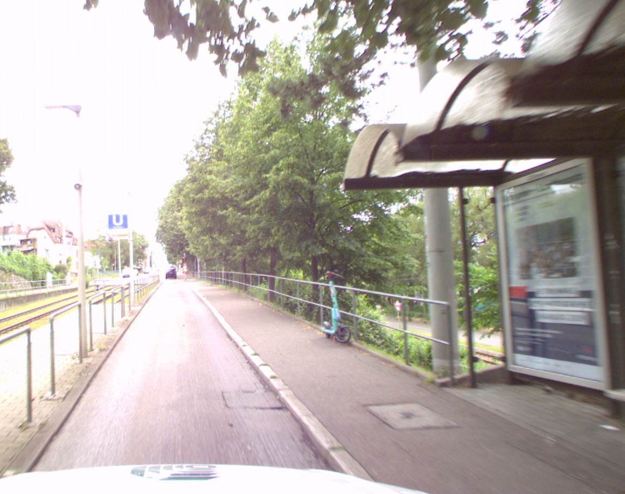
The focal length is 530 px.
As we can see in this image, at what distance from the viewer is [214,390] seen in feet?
21.3

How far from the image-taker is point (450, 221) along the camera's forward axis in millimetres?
8775

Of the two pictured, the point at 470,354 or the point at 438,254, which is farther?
the point at 438,254

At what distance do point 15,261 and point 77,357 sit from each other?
3634cm

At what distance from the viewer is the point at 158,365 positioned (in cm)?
785

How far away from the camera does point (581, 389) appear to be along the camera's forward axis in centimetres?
559

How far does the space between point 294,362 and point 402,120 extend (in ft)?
14.3

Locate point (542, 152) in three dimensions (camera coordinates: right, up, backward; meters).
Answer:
(1.81, 0.77, -5.17)

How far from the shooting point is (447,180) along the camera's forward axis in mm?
6579

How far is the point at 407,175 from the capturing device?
6473mm

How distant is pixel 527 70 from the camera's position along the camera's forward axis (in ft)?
11.1

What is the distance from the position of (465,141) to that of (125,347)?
7042mm

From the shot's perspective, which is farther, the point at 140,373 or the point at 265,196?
the point at 265,196

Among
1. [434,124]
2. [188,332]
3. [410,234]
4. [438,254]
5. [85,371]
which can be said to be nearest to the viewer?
[434,124]

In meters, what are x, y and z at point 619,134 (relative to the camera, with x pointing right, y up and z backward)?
(2.39, 0.90, -5.26)

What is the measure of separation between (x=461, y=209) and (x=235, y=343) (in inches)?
205

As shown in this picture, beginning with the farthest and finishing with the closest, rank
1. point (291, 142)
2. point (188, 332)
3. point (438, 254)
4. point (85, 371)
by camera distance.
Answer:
1. point (291, 142)
2. point (188, 332)
3. point (438, 254)
4. point (85, 371)

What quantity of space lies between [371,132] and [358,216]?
11810 mm

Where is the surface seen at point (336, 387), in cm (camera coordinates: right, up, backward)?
(21, -165, -653)

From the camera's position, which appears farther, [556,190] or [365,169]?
[365,169]

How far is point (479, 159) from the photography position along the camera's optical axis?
4987 millimetres

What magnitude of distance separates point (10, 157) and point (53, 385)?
145 ft

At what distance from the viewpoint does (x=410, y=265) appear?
83494mm
